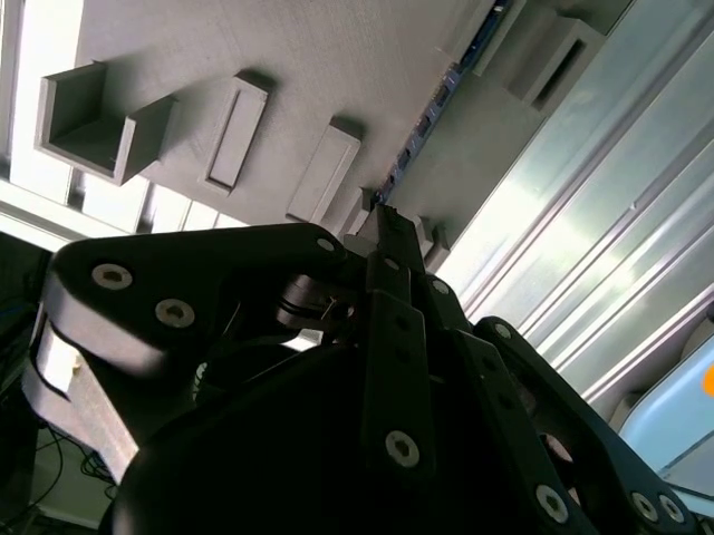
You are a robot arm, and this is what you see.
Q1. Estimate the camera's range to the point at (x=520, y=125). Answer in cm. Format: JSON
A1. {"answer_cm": 21.2}

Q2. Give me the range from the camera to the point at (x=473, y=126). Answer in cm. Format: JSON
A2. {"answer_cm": 21.2}

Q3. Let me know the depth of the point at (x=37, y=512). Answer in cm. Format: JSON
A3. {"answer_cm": 181.1}

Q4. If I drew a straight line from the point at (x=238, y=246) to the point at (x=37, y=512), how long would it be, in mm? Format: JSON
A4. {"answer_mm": 2379}

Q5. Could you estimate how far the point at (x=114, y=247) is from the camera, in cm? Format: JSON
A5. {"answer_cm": 8.2}

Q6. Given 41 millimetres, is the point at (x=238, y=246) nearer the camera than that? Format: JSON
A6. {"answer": false}

